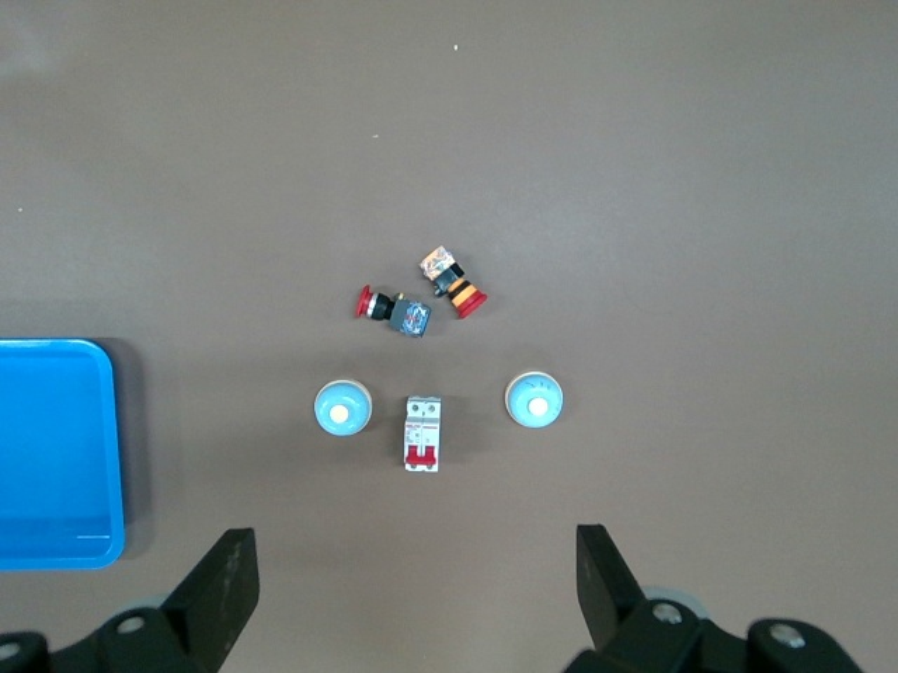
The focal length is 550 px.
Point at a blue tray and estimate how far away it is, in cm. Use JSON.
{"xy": [61, 476], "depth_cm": 62.7}
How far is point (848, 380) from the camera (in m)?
0.62
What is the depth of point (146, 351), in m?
0.61
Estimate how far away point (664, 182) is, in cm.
59.6
